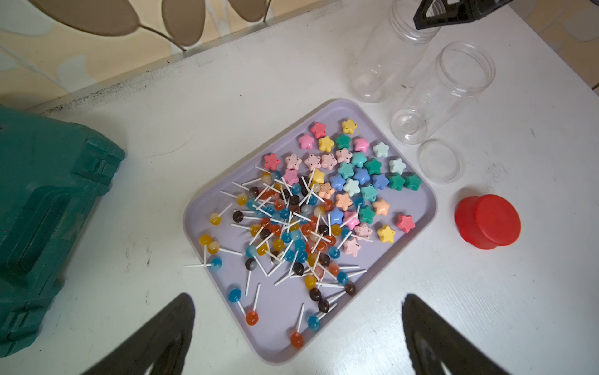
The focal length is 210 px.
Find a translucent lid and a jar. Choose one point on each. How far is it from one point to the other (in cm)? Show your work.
Translucent lid: at (441, 164), depth ≈ 32.9 cm
Jar: at (396, 46), depth ≈ 26.4 cm
Gap across the image ≈ 16.8 cm
Depth gap = 32.9 − 26.4 = 6.5 cm
Straight-line distance = √(gap across the image² + depth gap²) = √(16.8² + 6.5²) = 18.0 cm
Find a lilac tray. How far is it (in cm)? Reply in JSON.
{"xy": [279, 301], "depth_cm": 26.3}
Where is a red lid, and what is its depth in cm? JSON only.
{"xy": [496, 214], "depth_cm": 28.0}
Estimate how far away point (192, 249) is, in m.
0.276
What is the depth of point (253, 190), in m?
0.290
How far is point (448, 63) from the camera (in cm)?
23.9
